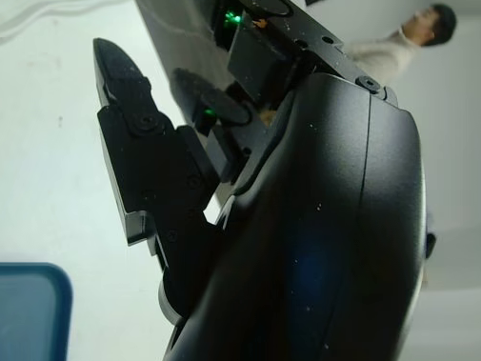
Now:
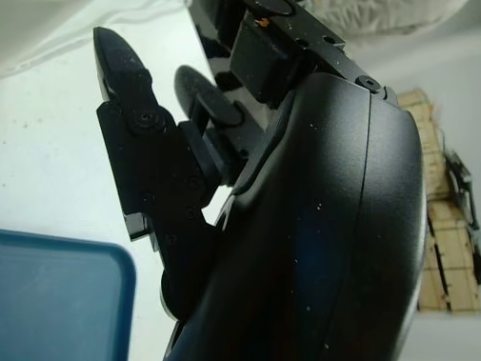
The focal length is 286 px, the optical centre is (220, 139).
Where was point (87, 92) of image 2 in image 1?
[11, 98]
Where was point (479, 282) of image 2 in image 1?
[426, 257]
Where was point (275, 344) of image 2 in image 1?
on the gripper
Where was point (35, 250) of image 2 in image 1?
out of view
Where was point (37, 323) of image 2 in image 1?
out of view
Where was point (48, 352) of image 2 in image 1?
out of view
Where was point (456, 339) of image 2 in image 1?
hidden
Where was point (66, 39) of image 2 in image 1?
out of view
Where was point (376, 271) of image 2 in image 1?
on the gripper
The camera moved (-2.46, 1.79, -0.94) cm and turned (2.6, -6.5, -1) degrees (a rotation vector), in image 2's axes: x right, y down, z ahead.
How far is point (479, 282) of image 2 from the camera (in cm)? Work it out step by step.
Same point in image 1: (426, 257)
Lens distortion: too large to triangulate
Estimated depth ≈ 332.9 cm
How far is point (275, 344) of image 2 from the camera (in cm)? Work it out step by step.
Same point in image 1: it moves with the camera, so can't triangulate
Estimated depth ≈ 4.8 cm
